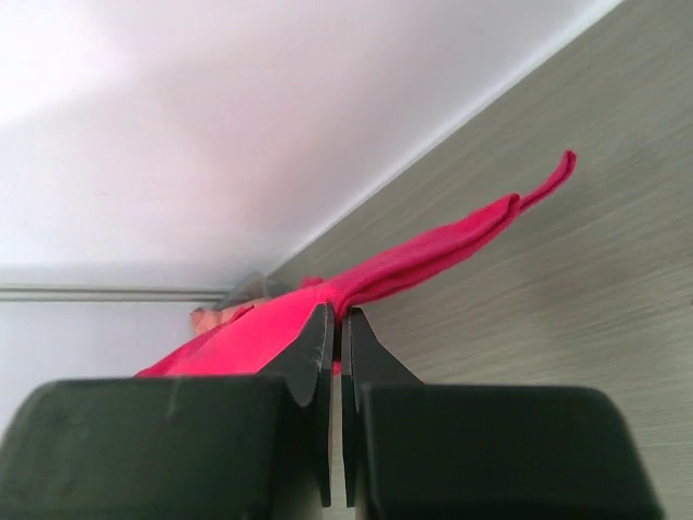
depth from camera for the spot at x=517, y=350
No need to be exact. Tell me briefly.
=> Looking through the camera, the spot at x=517, y=350 is about 49 centimetres away.
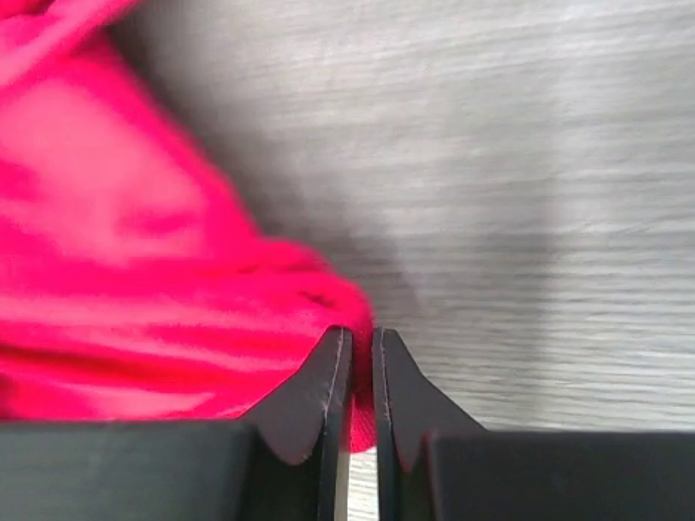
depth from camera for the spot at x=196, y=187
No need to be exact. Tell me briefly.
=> Looking through the camera, the spot at x=196, y=187 is about 17 centimetres away.
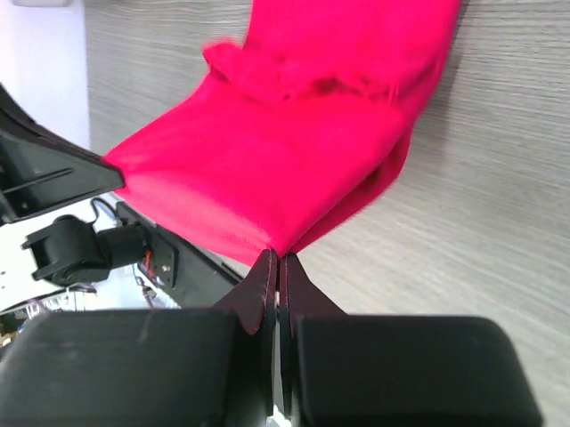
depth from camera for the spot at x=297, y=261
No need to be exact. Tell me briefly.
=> Looking through the camera, the spot at x=297, y=261 is about 12 centimetres away.
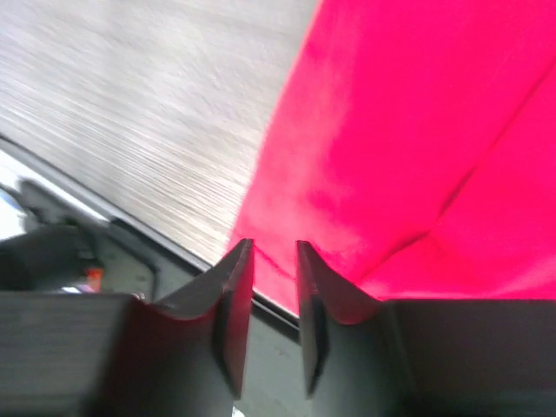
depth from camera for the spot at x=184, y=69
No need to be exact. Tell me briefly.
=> Looking through the camera, the spot at x=184, y=69 is about 21 centimetres away.
